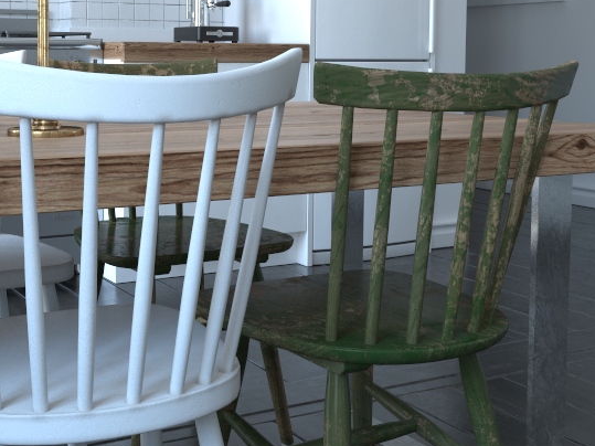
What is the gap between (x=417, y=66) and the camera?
4039mm

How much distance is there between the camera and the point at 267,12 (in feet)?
13.1

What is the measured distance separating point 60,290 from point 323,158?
92.2 inches

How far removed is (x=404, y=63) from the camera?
157 inches

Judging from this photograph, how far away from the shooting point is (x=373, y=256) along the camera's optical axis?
4.30 feet

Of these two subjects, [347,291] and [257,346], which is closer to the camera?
[347,291]

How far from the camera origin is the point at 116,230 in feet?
7.06

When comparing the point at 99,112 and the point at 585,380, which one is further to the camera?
the point at 585,380

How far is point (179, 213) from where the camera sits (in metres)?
2.33

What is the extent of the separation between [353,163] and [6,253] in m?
0.89

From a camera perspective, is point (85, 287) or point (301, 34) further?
point (301, 34)

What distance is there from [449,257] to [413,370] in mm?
1537

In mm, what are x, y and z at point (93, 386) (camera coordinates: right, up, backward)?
(-226, -180, -1080)

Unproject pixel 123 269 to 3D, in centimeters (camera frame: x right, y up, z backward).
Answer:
(-64, -17, -355)

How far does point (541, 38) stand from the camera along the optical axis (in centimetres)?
575

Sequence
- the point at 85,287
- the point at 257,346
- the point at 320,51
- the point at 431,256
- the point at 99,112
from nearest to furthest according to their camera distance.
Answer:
the point at 99,112 < the point at 85,287 < the point at 257,346 < the point at 320,51 < the point at 431,256

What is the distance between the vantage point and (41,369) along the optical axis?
3.45 feet

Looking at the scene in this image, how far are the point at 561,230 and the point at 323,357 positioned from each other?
0.59 meters

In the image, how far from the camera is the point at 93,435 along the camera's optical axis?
3.56 feet

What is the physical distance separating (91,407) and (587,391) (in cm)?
177

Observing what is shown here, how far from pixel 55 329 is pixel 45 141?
276 mm

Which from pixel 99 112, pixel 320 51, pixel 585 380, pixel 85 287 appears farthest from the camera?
pixel 320 51

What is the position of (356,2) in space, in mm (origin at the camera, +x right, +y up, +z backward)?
(233, 871, -3815)
